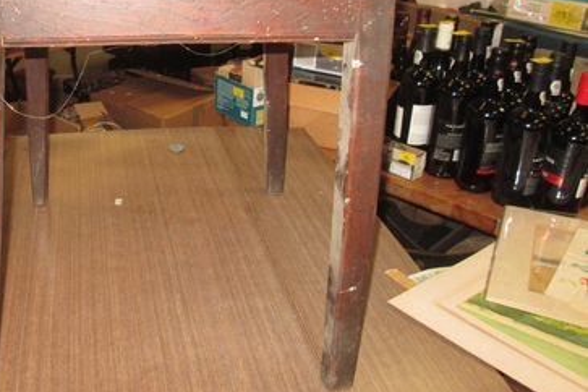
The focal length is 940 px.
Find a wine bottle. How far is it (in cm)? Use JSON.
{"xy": [525, 143], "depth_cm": 179.7}
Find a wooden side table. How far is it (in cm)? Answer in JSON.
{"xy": [167, 4], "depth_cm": 122.4}
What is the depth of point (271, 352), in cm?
146.3
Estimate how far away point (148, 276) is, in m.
1.63
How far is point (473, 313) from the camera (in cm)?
152.8
